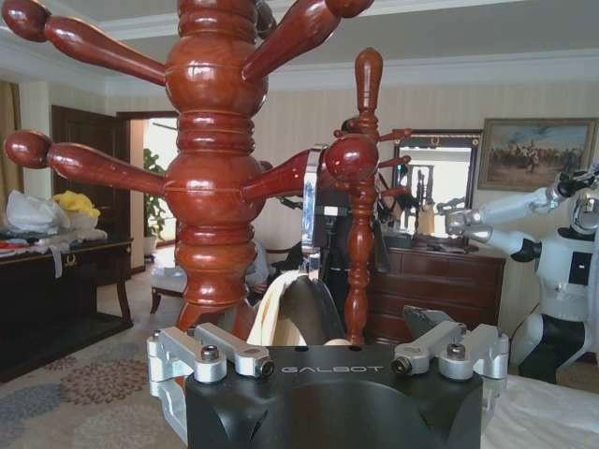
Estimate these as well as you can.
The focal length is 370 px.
The dark red wooden coat stand at pixel (211, 167) is how far from the camera, in m? Number only.
Answer: 0.30
Of point (465, 249) and point (270, 152), which has the smaller depth?
Answer: point (465, 249)
I'd like the distance from the camera to point (492, 261). Measure in m. Number only.
Answer: 2.82
Need depth of point (546, 98) from the camera. Measure in m. Number only.
Answer: 3.00
